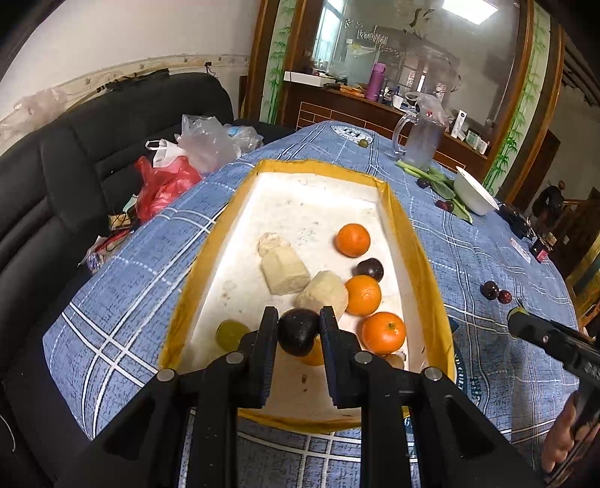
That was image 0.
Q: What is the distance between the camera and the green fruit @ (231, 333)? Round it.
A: 14 cm.
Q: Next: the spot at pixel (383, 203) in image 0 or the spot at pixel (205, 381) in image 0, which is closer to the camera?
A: The spot at pixel (205, 381) in image 0 is the nearer one.
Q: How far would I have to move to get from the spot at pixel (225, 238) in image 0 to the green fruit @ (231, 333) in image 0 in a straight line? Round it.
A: I'd say 10 cm.
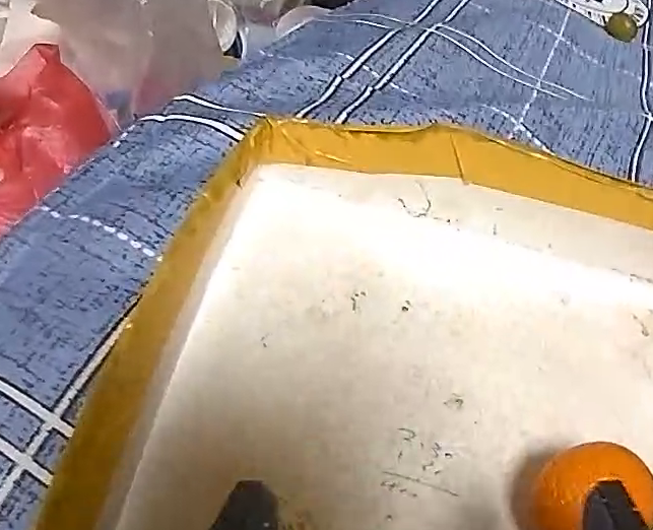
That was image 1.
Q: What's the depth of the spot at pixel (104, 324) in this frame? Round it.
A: Somewhere near 18 cm.
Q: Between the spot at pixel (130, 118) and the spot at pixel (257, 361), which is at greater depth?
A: The spot at pixel (130, 118) is deeper.
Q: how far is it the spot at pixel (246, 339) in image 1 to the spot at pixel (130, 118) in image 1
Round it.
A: Estimated: 45 cm.
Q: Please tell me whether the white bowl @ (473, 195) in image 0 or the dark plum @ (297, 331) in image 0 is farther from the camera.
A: The white bowl sits farther back.
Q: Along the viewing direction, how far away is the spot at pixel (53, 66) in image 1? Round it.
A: The spot at pixel (53, 66) in image 1 sits about 53 cm away.
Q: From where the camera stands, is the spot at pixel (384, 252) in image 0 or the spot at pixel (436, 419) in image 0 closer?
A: That's the spot at pixel (436, 419) in image 0.
